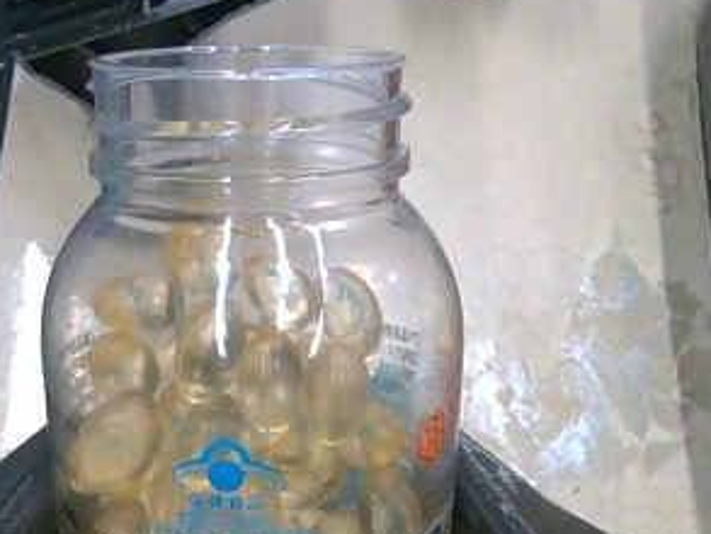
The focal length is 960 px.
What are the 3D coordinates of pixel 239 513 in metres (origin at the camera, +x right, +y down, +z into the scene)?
(-0.012, 0.025, 0.096)

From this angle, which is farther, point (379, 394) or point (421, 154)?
point (421, 154)

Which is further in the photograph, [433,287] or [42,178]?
[42,178]

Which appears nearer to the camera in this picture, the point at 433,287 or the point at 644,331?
the point at 433,287

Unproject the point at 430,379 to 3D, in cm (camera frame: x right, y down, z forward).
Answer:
(0.8, 1.2, 10.6)

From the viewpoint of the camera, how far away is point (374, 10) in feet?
1.520

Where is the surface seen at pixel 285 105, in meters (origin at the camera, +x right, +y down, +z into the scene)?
(-0.007, -0.016, 0.094)

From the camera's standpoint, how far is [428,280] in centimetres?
10.7

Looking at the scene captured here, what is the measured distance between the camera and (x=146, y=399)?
0.314 feet

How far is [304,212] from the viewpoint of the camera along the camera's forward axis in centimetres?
9.7

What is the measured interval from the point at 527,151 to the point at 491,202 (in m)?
0.033

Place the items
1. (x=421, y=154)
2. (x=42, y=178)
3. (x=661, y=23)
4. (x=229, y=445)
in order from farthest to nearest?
(x=661, y=23) → (x=421, y=154) → (x=42, y=178) → (x=229, y=445)

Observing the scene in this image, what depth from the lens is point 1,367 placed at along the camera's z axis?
0.365 m

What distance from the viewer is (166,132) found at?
3.66 inches

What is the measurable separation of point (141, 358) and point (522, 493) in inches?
1.90

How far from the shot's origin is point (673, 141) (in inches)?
17.83

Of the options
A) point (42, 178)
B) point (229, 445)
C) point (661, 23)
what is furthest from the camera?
point (661, 23)

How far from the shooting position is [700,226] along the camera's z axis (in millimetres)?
436

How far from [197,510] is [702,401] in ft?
1.125

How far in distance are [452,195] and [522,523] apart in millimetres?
330

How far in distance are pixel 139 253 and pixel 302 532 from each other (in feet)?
0.110

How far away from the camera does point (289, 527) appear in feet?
0.320

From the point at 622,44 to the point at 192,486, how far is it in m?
0.423
